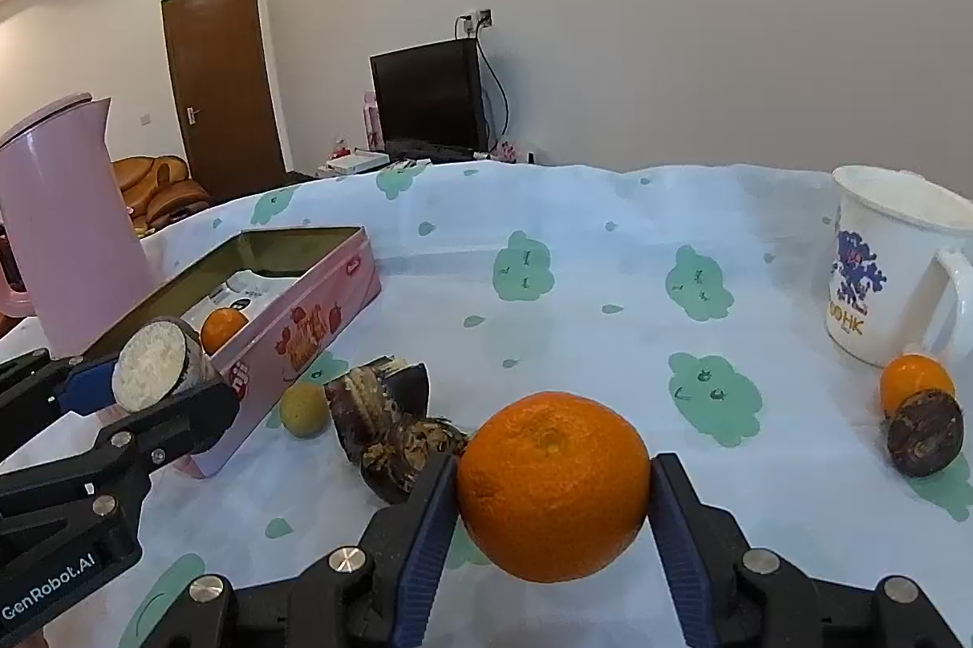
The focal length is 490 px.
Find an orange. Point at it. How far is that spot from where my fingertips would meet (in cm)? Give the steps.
Where the fingertips would meet: pixel (554, 474), depth ≈ 12.9 cm
Orange: pixel (554, 475), depth ≈ 10.2 cm
Ahead = object depth − fingertip depth = 10.2 − 12.9 = -2.7 cm
Right of the fingertips ≈ 0.0 cm
Down from the fingertips ≈ -0.8 cm
Total distance = √(ahead² + right² + down²) = √((-2.7)² + 0.0² + (-0.8)²) = 2.8 cm
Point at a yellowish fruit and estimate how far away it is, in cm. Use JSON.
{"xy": [305, 410], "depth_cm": 21.9}
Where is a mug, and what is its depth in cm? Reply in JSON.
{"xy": [897, 276], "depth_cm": 20.7}
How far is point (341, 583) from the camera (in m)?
0.070
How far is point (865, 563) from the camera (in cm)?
14.5
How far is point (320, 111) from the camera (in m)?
2.927
